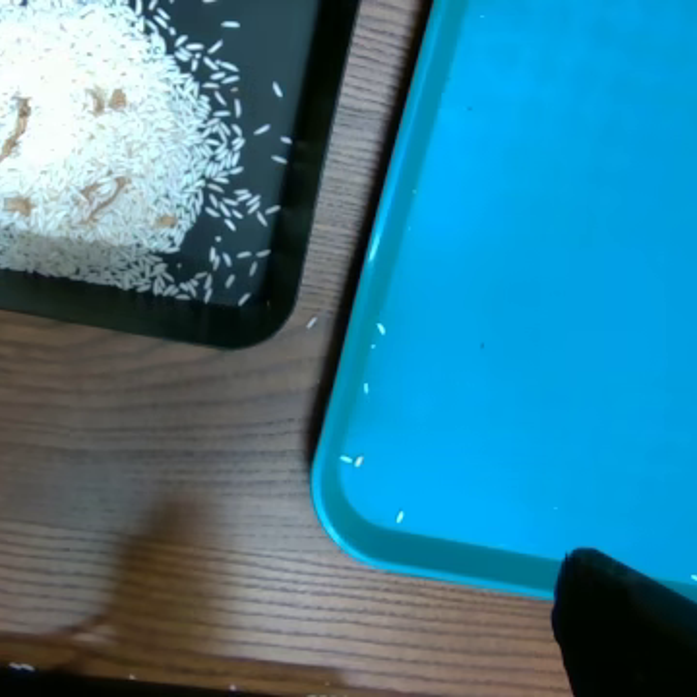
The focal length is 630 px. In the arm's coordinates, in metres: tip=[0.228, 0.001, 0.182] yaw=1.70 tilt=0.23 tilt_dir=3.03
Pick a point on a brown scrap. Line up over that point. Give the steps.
Brown scrap: at (26, 107)
Where the gripper would land: (233, 340)
Offset right in the picture ≈ -0.083 m
Offset up in the picture ≈ 0.090 m
Picture right, in the arm's axes = (cos(yaw), sin(yaw)) = (cos(1.70), sin(1.70)) = (-0.129, 0.992)
Picture up, in the arm's axes = (-sin(yaw), cos(yaw)) = (-0.992, -0.129)
Move = offset right · picture right + offset up · picture up = -0.083 · (-0.129, 0.992) + 0.090 · (-0.992, -0.129) = (-0.079, -0.094) m
New position = tip + move = (0.228, 0.001) + (-0.079, -0.094) = (0.149, -0.093) m
Distance to move = √((-0.079)² + (-0.094)²) = 0.123 m
Lined up before the move (within 0.02 m)? 0.123 ≥ 0.02, so no
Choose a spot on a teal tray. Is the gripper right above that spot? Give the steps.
Teal tray: at (606, 388)
Where the gripper would land: (233, 340)
Offset right in the picture ≈ 0.177 m
Offset up in the picture ≈ -0.028 m
Picture right, in the arm's axes = (cos(yaw), sin(yaw)) = (cos(1.70), sin(1.70)) = (-0.129, 0.992)
Picture up, in the arm's axes = (-sin(yaw), cos(yaw)) = (-0.992, -0.129)
Move = offset right · picture right + offset up · picture up = 0.177 · (-0.129, 0.992) + (-0.028) · (-0.992, -0.129) = (0.005, 0.179) m
New position = tip + move = (0.228, 0.001) + (0.005, 0.179) = (0.233, 0.180) m
Distance to move = √(0.005² + 0.179²) = 0.179 m
Lined up (within 0.02 m)? 0.179 ≥ 0.02, so no
